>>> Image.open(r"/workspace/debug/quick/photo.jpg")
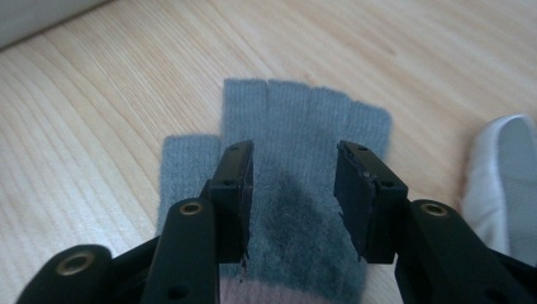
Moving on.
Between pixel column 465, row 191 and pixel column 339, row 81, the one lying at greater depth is pixel column 339, row 81.
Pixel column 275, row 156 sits 12 cm from the camera.
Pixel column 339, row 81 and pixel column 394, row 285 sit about 11 cm from each other.
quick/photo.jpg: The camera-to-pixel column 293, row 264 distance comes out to 10 cm.
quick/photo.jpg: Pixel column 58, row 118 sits 15 cm from the camera.
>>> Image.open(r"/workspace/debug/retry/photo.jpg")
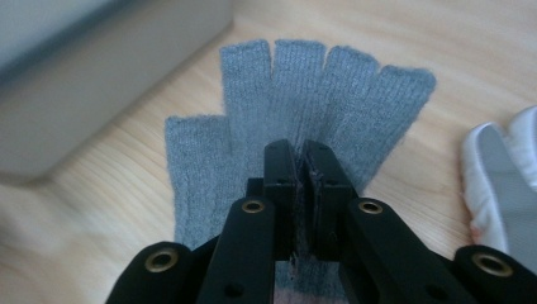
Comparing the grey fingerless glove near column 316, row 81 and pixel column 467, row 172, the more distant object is pixel column 467, row 172.
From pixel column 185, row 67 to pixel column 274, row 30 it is 9 cm.
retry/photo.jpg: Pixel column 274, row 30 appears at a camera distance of 27 cm.
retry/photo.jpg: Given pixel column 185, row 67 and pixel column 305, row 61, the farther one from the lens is pixel column 185, row 67.
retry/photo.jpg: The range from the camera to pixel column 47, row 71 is 16 cm.
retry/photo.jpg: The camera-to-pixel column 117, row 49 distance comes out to 19 cm.
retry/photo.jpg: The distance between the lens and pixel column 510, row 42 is 24 cm.
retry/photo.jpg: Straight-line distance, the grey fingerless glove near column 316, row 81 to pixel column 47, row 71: 16 cm.
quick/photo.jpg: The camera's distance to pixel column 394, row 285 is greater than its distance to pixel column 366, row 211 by 5 cm.
